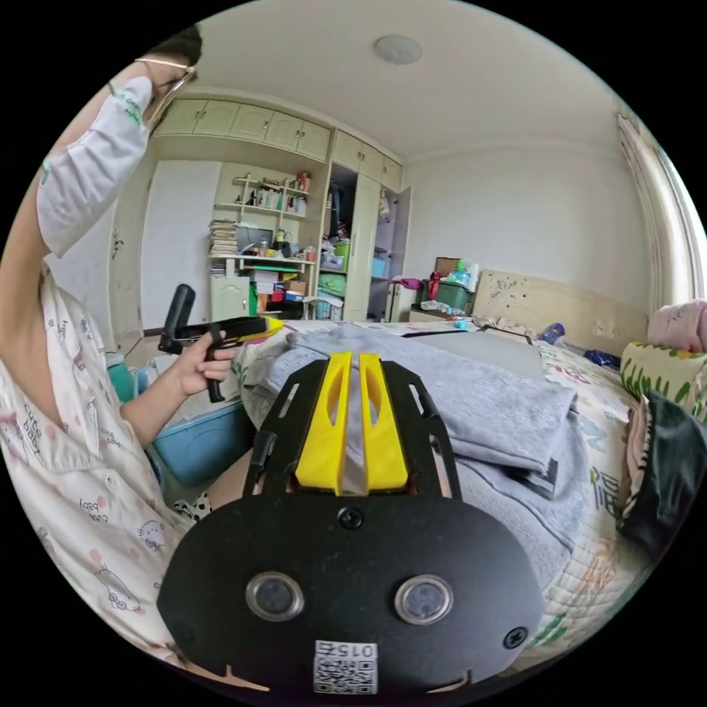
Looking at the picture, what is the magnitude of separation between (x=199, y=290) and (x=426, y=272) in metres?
3.647

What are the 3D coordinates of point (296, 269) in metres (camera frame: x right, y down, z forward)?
(-0.845, -1.300, 2.867)

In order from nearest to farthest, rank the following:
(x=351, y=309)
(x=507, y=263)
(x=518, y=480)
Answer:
(x=518, y=480) < (x=507, y=263) < (x=351, y=309)

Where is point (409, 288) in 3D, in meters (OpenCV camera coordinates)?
(0.864, -1.046, 2.981)

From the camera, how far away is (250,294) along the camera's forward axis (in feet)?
8.630

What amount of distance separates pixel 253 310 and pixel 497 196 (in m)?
3.972

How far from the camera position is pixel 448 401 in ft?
0.895

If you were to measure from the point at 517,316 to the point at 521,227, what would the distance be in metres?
1.281

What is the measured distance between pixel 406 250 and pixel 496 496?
3876 millimetres

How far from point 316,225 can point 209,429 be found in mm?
3114

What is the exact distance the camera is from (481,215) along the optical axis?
2305 mm

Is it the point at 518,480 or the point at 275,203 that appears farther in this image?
the point at 275,203

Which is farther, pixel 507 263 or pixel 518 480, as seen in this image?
pixel 507 263

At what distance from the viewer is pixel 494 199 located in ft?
6.814

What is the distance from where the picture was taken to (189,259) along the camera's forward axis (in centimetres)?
231.3

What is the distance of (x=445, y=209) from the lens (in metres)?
2.693

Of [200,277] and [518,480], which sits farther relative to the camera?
[200,277]

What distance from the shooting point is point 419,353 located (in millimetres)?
449

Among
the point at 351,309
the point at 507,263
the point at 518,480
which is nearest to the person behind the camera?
the point at 518,480

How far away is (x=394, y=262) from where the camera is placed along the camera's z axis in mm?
3619

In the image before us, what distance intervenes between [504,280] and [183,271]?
4.597 meters

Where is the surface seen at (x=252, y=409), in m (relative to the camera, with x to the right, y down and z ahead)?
(-0.265, 0.139, 0.501)

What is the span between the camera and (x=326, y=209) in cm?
271.6
